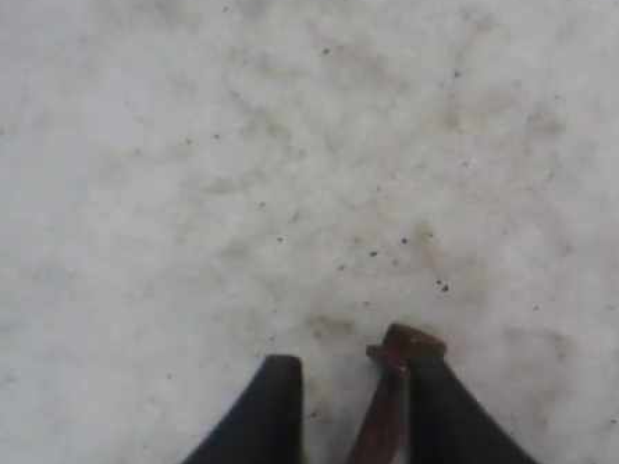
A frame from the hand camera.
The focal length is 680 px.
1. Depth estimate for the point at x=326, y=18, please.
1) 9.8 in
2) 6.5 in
2
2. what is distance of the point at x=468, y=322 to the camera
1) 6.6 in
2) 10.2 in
1
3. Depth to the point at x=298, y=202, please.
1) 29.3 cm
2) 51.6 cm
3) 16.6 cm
3
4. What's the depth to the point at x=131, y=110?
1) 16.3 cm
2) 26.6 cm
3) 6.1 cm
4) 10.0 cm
1
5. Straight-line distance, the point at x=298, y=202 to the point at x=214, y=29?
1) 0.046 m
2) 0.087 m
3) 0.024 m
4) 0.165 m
1
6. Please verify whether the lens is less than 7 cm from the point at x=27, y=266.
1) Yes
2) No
2
